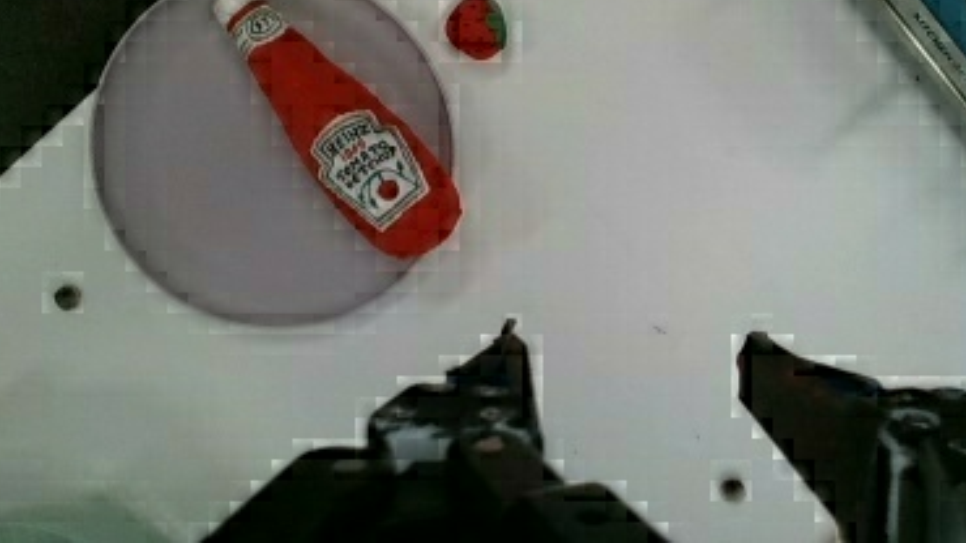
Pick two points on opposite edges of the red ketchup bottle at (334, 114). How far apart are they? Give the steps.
Actual size ≈ 5.4 cm
Endpoints: (296, 148), (363, 90)
Size in the image = sqrt((363 - 296)^2 + (148 - 90)^2) = 89 px
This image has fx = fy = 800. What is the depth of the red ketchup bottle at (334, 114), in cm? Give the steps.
Distance = focal length * actual size / size in the image = 800 * 5.4 / 89 = 48.5 cm
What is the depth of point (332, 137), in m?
0.48
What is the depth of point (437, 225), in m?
0.49
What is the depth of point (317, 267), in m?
0.54
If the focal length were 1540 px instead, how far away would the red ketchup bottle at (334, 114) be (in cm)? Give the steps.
Distance = focal length * actual size / size in the image = 1540 * 5.4 / 89 = 93.4 cm
